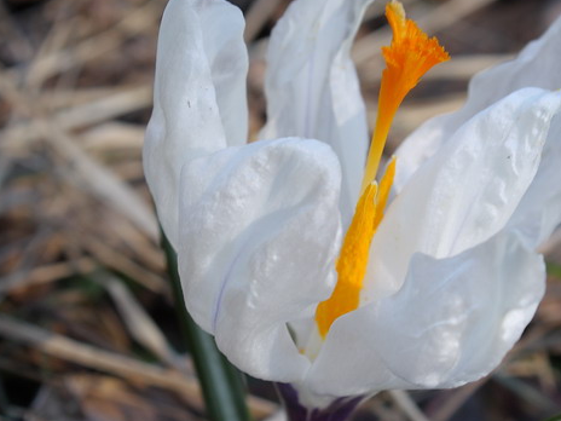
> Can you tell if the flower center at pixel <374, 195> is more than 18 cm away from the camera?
yes
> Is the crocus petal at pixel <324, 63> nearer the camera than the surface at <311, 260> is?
no
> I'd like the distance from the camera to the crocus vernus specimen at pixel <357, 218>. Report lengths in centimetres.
Roughly 23.6 cm.
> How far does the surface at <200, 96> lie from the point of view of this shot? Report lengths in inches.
That's 9.0 in.
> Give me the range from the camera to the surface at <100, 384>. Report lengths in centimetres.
Estimated at 33.8 cm.
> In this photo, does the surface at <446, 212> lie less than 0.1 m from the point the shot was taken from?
no
